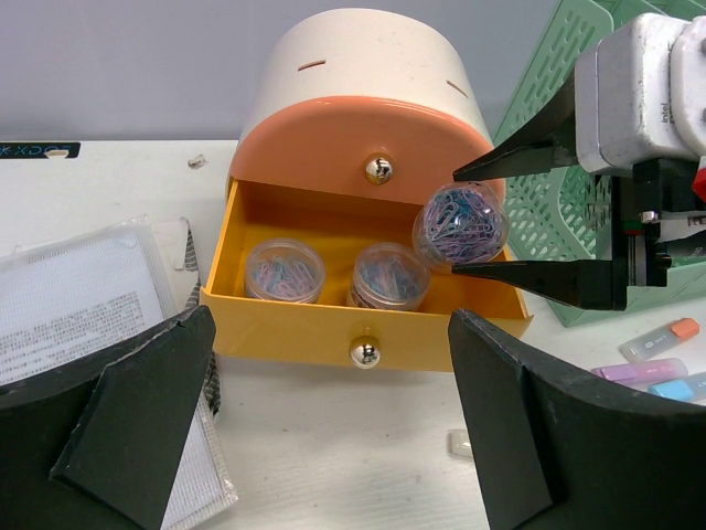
Plotting raw top-origin pixel (x, y) centers on a standard y-up chart, which point sits nearer the chart's bottom, the drawer knob at pixel (364, 348) or the small chrome knob at pixel (378, 170)?
1. the small chrome knob
2. the drawer knob

1.

In top-left-origin pixel coordinates, would checking whether the y of the small chrome knob at pixel (378, 170) exceeds the y of the drawer knob at pixel (364, 348) return true?
1. no
2. yes

1.

